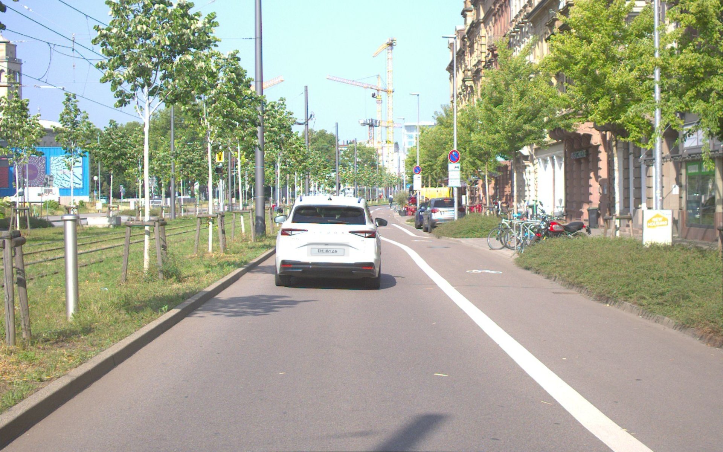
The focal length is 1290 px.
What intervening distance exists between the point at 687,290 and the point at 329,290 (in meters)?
5.99

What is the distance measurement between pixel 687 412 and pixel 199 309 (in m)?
8.43

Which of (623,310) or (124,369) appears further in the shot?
(623,310)

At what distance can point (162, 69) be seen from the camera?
21.4 metres

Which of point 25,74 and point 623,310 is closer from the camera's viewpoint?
point 623,310

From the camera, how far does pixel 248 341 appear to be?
13669mm

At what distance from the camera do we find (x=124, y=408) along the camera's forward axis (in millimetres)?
9210

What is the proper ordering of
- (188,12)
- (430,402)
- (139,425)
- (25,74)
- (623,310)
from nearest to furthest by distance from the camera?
(139,425) → (430,402) → (623,310) → (188,12) → (25,74)

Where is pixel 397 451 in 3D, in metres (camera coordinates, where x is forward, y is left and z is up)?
(7.90, -0.23, -1.40)

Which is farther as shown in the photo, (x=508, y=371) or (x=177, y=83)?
(x=177, y=83)

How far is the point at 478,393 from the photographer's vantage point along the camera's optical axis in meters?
10.4

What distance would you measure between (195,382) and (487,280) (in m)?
14.8

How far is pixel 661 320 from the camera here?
17593 mm

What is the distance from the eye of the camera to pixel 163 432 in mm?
8297

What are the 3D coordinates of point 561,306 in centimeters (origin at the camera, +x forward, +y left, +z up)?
(1934, -304, -127)

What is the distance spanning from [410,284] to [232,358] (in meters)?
11.1

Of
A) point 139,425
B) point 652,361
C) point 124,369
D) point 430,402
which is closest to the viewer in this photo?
point 139,425

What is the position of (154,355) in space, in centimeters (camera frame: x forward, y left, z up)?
(1225, 195, -126)

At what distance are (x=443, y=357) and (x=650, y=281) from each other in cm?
814

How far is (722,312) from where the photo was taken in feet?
50.6

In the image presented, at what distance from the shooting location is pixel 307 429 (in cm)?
851

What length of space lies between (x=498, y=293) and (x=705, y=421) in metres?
12.4

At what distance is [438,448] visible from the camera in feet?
26.3
